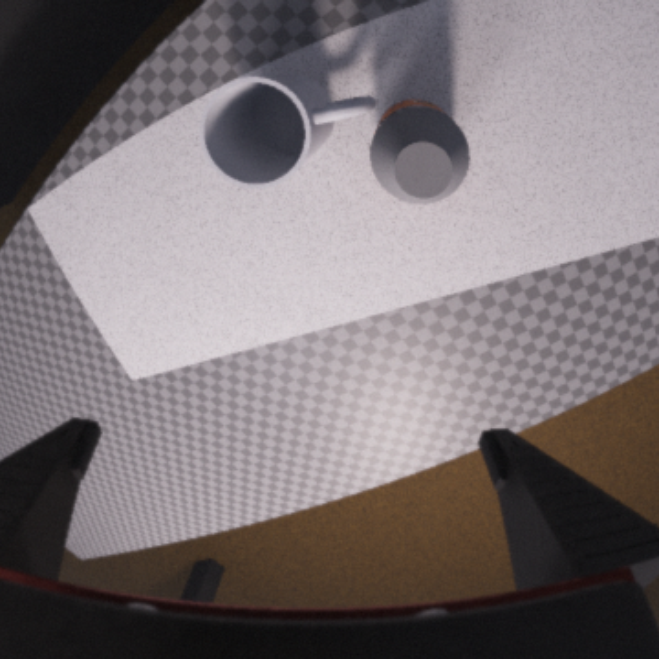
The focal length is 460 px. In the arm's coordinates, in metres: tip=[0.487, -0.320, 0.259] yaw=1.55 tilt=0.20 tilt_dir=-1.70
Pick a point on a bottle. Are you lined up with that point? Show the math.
Bottle: at (420, 156)
Going straight down, the gripper lands at: (374, 157)
Error right in the image ~ 0.027 m
Error up in the image ~ 0.030 m
Image right, in the arm's axes = (cos(yaw), sin(yaw)) = (cos(1.55), sin(1.55)) = (0.021, 1.000)
Image up, in the arm's axes = (-sin(yaw), cos(yaw)) = (-1.000, 0.021)
Move = error right * image right + error up * image up = 0.027 * (0.021, 1.000) + 0.030 * (-1.000, 0.021) = (-0.029, 0.028) m
Goal = tip + move = (0.487, -0.320) + (-0.029, 0.028) = (0.458, -0.292) m
Distance to move = sqrt((-0.029)**2 + 0.028**2) = 0.040 m
Lined up (within 0.02 m)? 0.040 >= 0.02, so no
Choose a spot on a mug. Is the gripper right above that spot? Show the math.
Mug: at (270, 127)
Going straight down, the gripper lands at: (374, 157)
Error right in the image ~ -0.085 m
Error up in the image ~ 0.020 m
Image right, in the arm's axes = (cos(yaw), sin(yaw)) = (cos(1.55), sin(1.55)) = (0.021, 1.000)
Image up, in the arm's axes = (-sin(yaw), cos(yaw)) = (-1.000, 0.021)
Move = error right * image right + error up * image up = -0.085 * (0.021, 1.000) + 0.020 * (-1.000, 0.021) = (-0.022, -0.085) m
Goal = tip + move = (0.487, -0.320) + (-0.022, -0.085) = (0.465, -0.405) m
Distance to move = sqrt((-0.022)**2 + (-0.085)**2) = 0.088 m
Lined up (within 0.02 m)? 0.088 >= 0.02, so no
